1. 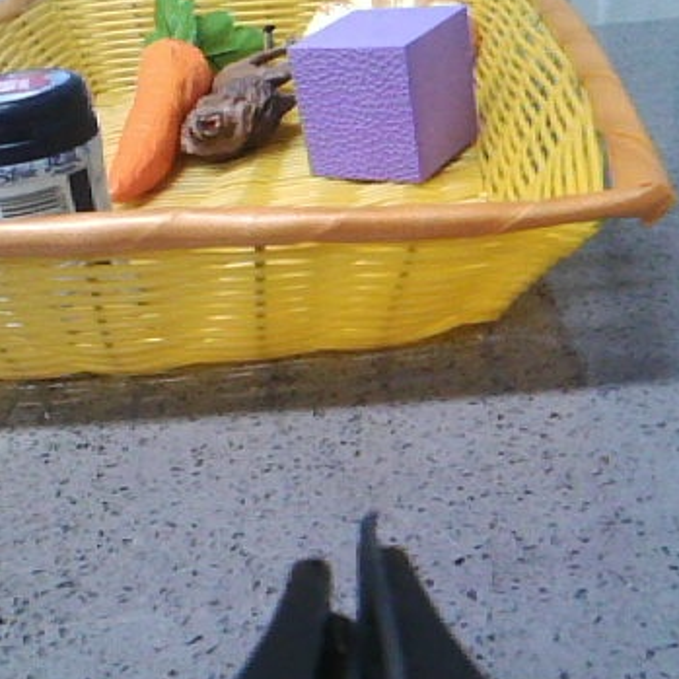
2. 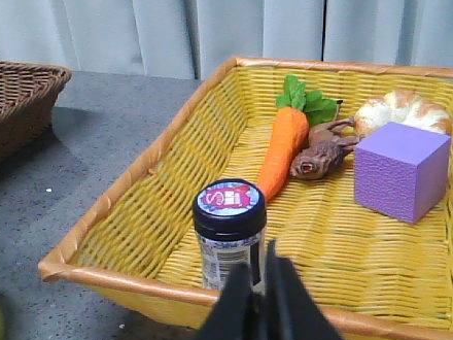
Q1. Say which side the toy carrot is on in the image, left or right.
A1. right

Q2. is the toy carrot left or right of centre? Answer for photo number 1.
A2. left

